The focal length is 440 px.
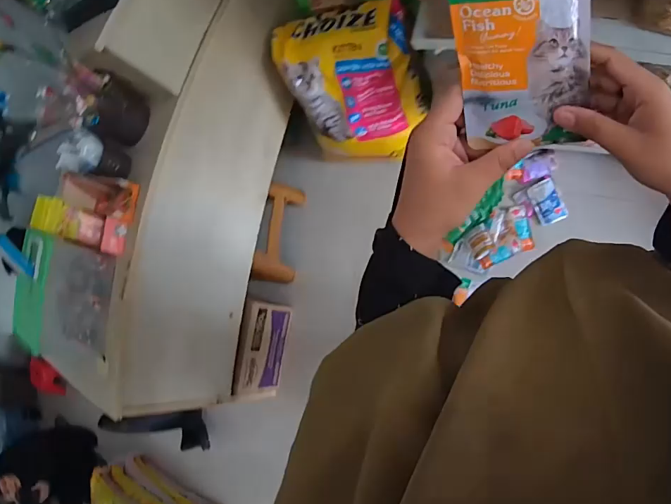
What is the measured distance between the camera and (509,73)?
0.836 feet

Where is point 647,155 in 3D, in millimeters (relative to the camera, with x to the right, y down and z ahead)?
(203, -62, 228)

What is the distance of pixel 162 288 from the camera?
105.4 cm

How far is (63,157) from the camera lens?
85.2cm

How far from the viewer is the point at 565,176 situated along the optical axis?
3.894ft

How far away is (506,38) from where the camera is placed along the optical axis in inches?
9.43

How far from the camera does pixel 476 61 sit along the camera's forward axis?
0.845ft

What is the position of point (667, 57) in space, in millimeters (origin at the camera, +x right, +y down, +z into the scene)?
(600, -362, 576)

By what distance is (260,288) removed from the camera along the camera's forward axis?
1.380 meters

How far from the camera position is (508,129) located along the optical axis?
28.5cm

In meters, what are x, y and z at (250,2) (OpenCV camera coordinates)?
(-0.284, -0.696, 1.098)

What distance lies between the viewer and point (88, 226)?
35.04 inches
